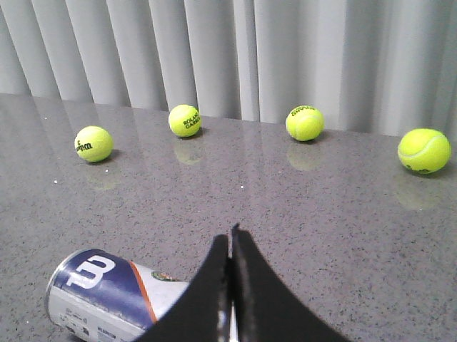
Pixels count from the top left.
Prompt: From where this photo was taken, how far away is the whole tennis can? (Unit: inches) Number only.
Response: 10.9

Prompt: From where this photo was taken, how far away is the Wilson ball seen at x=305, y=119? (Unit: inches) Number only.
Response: 25.3

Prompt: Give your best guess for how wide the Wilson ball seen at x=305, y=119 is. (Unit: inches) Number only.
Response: 2.7

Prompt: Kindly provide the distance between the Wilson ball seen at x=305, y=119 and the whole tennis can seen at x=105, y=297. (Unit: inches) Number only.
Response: 18.7

